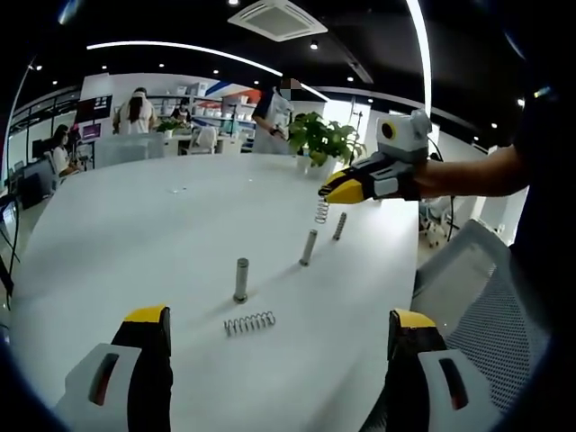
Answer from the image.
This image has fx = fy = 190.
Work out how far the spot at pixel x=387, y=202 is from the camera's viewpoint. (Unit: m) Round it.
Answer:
about 0.79 m
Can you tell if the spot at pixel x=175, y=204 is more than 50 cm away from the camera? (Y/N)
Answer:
N
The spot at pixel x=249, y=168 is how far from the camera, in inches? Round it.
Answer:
about 34 in
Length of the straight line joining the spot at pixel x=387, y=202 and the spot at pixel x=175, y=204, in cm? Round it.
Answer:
about 84 cm
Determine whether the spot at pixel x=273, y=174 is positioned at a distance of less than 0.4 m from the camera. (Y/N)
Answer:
N
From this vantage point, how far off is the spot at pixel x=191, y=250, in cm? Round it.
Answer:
about 27 cm
